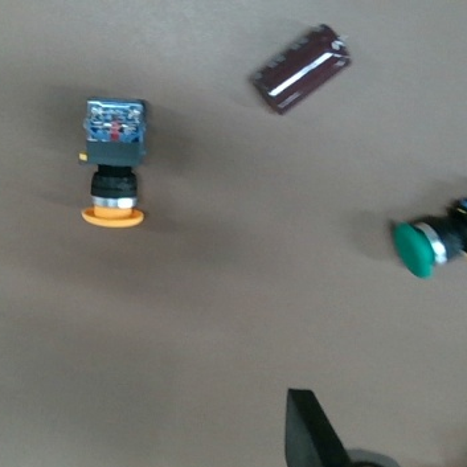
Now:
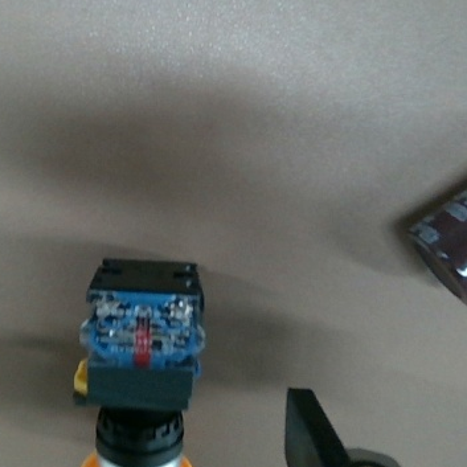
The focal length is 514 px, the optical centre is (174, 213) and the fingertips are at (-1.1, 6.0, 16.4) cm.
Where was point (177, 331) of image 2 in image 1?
[132, 123]
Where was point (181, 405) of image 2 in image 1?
[134, 162]
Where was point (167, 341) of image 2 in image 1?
[126, 128]
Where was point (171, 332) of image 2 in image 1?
[128, 123]
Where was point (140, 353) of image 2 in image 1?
[113, 133]
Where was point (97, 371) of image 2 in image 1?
[92, 143]
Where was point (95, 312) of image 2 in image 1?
[91, 113]
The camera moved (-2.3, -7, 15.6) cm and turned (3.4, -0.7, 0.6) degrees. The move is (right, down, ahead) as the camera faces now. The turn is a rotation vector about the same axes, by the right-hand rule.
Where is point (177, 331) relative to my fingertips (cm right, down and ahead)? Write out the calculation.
Same point in image 1: (132, 123)
Lens distortion: small
Without the rotation = (132, 123) rotated by (-3.4, 0.7, -0.6) degrees = (138, 155)
Shift in y = 155 - 331 = -176 px
Pixels from centre = 155 - 213 = -58 px
Depth = (focal length · move down - pixels from centre · move ahead) / shift = (514 · (-7) - (-58) · 15.6) / (-176) = (-3598 - (-904.8)) / (-176) = -2693.2 / (-176) = 15.3 cm
Right of the camera = (x - centre x) · depth / focal length = (177 - 174) · 15.3 / 514 = 0.1 cm
Down from the camera = (y - centre y) · depth / focal length = (331 - 213) · 15.3 / 514 = 3.5 cm
Offset = (right, down, depth) - fingertips = (0.1, 3.5, 15.3) - (-1.1, 6.0, 16.4) = (1.2, -2.5, -1.1) cm
Between the fingers? no
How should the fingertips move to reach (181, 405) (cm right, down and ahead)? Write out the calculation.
Same point in image 1: (134, 162)
Lens distortion: small
Without the rotation = (134, 162) rotated by (-3.4, 0.7, -0.6) degrees = (140, 193)
Shift in y = 193 - 405 = -212 px
Pixels from centre = 193 - 213 = -20 px
Depth = (focal length · move down - pixels from centre · move ahead) / shift = (514 · (-7) - (-20) · 15.6) / (-212) = (-3598 - (-312)) / (-212) = -3286 / (-212) = 15.5 cm
Right of the camera = (x - centre x) · depth / focal length = (181 - 174) · 15.5 / 514 = 0.2 cm
Down from the camera = (y - centre y) · depth / focal length = (405 - 213) · 15.5 / 514 = 5.8 cm
Offset = (right, down, depth) - fingertips = (0.2, 5.8, 15.5) - (-1.1, 6.0, 16.4) = (1.3, -0.2, -0.9) cm
Between the fingers? yes
